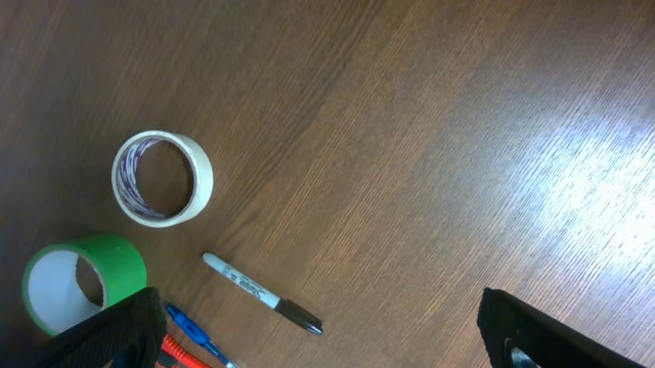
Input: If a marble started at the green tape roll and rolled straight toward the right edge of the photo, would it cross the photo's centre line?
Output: Yes.
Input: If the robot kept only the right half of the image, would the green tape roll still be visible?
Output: No.
